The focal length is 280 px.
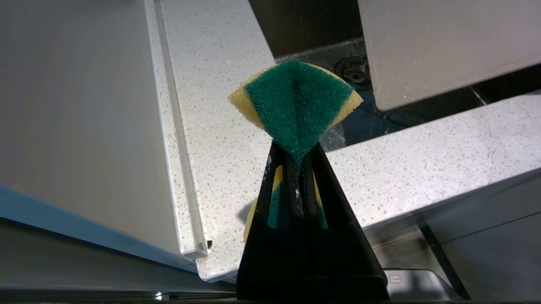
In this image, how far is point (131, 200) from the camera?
0.200 metres

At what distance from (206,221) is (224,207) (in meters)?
0.026

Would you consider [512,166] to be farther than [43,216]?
Yes

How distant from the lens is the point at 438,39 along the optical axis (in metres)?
0.388

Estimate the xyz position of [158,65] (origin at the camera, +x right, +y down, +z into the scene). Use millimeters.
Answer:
(-150, -119, 369)

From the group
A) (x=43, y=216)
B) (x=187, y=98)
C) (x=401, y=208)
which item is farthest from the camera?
(x=187, y=98)

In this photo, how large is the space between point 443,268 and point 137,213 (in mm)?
1116

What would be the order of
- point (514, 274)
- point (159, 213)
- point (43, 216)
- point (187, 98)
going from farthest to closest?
point (514, 274) > point (187, 98) > point (159, 213) > point (43, 216)

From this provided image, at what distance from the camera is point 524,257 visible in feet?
2.189

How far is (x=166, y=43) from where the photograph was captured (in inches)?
17.57

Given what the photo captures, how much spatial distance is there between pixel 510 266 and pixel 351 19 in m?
0.764

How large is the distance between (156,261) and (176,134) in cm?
14.3

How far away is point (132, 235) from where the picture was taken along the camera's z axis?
0.612 feet

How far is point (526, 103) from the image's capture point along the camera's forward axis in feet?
1.256

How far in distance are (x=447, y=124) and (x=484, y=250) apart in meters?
0.621

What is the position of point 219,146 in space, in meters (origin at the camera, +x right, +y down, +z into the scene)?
(-0.066, -0.011, 0.360)

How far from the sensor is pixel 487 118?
0.373 m

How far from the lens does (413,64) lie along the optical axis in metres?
0.397

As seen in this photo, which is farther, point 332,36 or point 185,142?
point 332,36

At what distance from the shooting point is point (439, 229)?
0.912 metres

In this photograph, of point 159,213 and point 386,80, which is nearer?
point 159,213

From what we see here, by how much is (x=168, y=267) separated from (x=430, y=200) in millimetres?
297

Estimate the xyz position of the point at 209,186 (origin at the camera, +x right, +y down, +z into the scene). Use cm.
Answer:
(-7.3, 3.9, 33.3)
